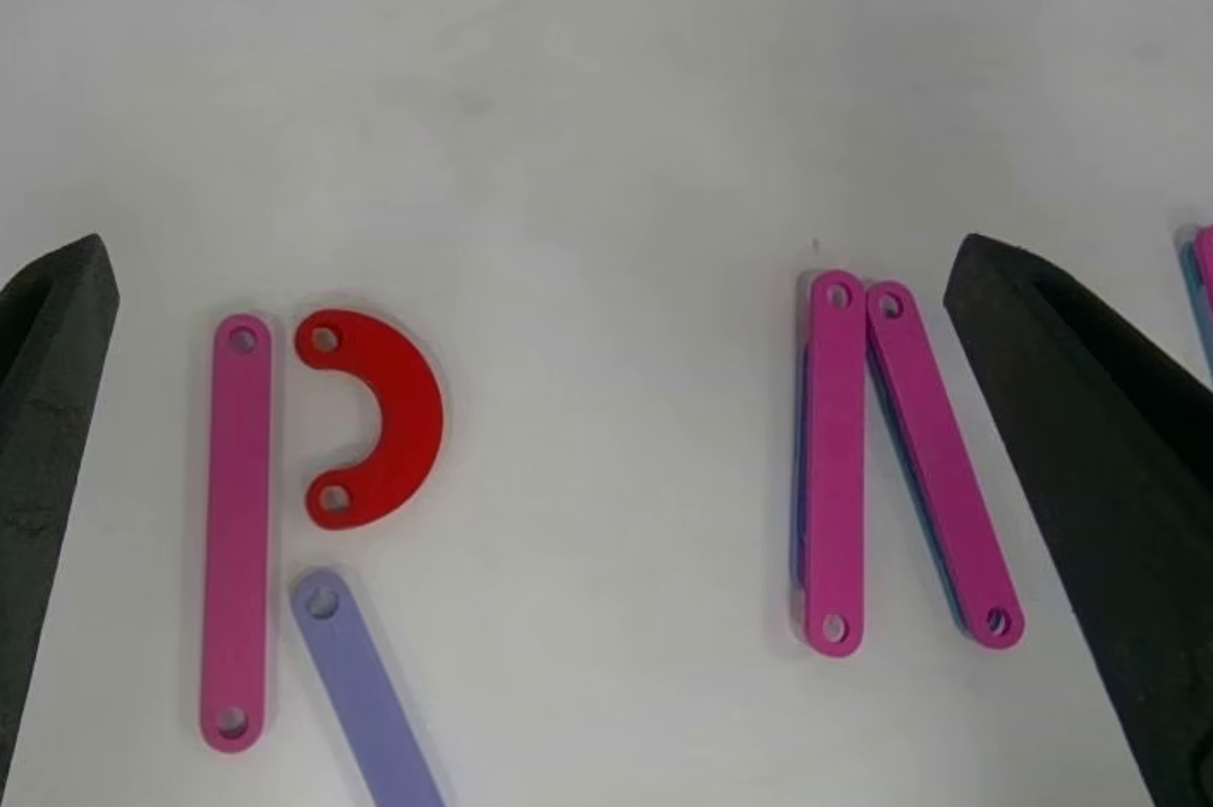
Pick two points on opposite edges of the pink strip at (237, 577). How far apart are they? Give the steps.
Actual size ≈ 12.9 cm
Edge pixels: (231, 751), (247, 315)
Size in the image = √((247 − 231)² + (751 − 315)²) = 436 px
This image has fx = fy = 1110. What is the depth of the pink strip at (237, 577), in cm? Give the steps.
Distance from the camera = focal length × actual size / size in the image = 1110 × 12.9 / 436 = 32.8 cm
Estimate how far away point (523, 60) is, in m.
0.397
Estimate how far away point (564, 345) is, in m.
0.373
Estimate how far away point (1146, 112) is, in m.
0.449
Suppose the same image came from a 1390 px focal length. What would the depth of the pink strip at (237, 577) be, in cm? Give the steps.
Distance from the camera = focal length × actual size / size in the image = 1390 × 12.9 / 436 = 41.1 cm
